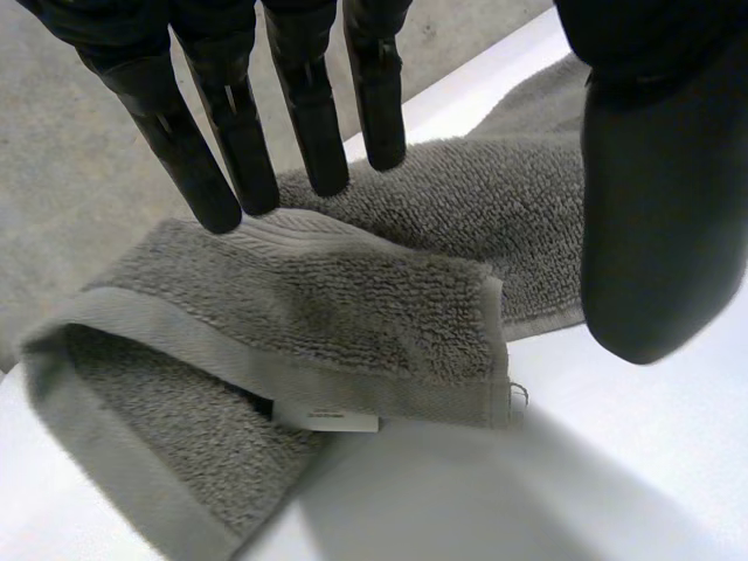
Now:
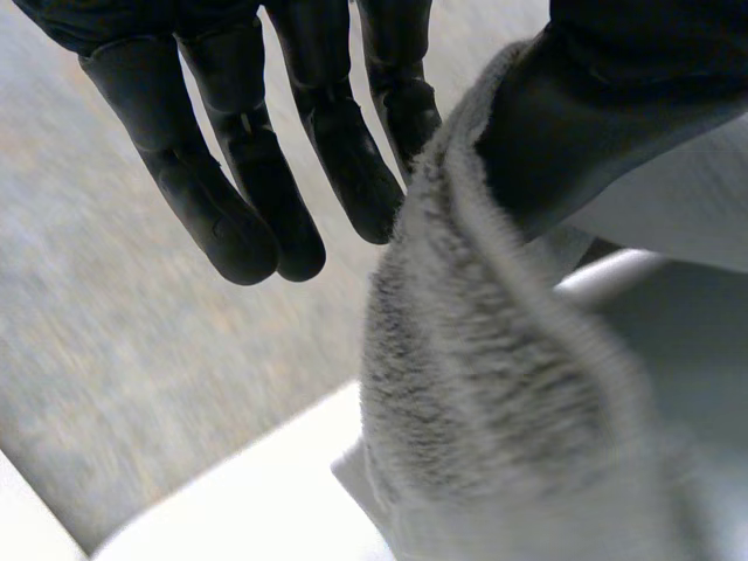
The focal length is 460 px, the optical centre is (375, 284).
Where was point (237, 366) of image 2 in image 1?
[115, 210]
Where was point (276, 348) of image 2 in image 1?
[149, 193]
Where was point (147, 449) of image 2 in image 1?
[41, 284]
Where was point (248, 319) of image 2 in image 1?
[118, 167]
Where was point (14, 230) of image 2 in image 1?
out of view
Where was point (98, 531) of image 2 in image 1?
[9, 353]
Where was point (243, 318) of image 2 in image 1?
[114, 166]
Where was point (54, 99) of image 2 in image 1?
out of view
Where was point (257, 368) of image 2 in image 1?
[134, 211]
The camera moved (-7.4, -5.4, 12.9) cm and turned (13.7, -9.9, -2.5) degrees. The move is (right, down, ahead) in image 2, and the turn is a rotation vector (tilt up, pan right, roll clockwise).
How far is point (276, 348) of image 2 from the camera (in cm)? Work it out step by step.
In image 1: (149, 193)
Lens distortion: small
Corrected for the turn = (149, 193) rotated by (-13.7, 9.9, 2.5) degrees = (246, 299)
Shift in y = 299 − 348 = -49 px
Pixels from centre = 299 − 284 = 15 px
Depth = (focal length × move down − pixels from centre × move ahead) / shift = (460 × (-5.4) − 15 × 12.9) / (-49) = (-2484 − 193.5) / (-49) = -2677.5 / (-49) = 54.6 cm
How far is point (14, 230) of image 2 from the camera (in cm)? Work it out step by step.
In image 1: out of view, so can't triangulate
Depth ≈ 46.3 cm
